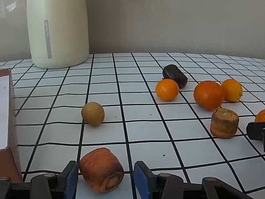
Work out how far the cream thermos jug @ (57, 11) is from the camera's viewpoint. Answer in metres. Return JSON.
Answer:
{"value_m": 0.364}
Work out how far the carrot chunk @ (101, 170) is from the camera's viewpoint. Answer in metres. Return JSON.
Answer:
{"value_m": 0.141}
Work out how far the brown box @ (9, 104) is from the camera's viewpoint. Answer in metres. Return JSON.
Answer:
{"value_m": 0.198}
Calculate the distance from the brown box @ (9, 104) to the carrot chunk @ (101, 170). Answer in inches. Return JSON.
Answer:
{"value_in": 4.8}
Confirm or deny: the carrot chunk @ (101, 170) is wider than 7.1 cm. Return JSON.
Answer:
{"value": false}
